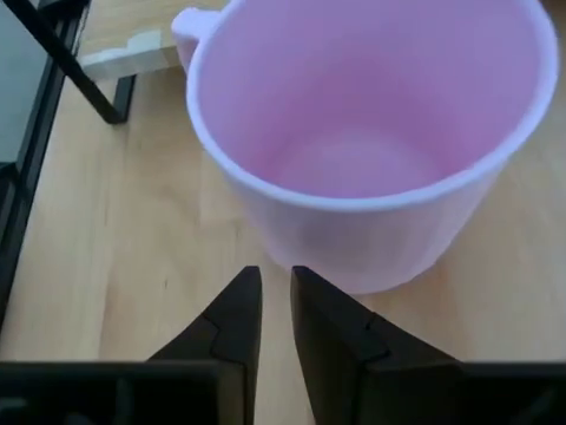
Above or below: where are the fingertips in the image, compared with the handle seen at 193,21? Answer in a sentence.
The fingertips appear below the handle seen at 193,21 in the image.
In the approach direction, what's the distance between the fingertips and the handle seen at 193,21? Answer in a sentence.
The handle seen at 193,21 lies ahead of the gripper tips, along the gripper axis, by 6 centimetres.
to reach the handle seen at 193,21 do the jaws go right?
Nope
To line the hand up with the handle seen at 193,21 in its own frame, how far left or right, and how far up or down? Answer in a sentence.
Move the gripper 3 centimetres to the left and 7 centimetres up.
